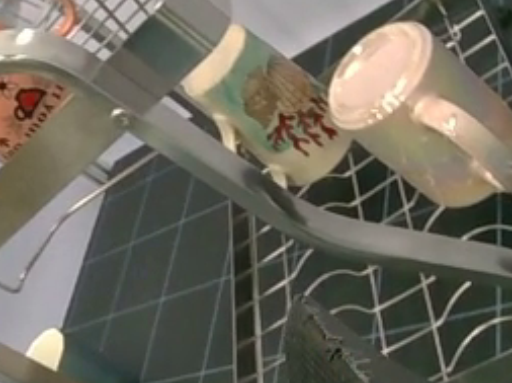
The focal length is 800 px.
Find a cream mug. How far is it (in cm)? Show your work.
Position in the image: (405, 98)
Opposite edges: (353, 49), (506, 191)
Size in the image = sqrt((506 - 353)^2 + (191 - 49)^2) = 209 px
Physical size: about 13.8 cm
Depth = focal length * physical size / size in the image = 800 * 13.8 / 209 = 52.8 cm
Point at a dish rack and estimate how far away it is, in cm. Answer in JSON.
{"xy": [500, 256], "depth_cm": 38.0}
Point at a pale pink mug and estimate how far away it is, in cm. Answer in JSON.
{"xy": [7, 108], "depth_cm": 41.8}
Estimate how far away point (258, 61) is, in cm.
65.7
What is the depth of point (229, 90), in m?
0.658
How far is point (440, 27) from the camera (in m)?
0.715
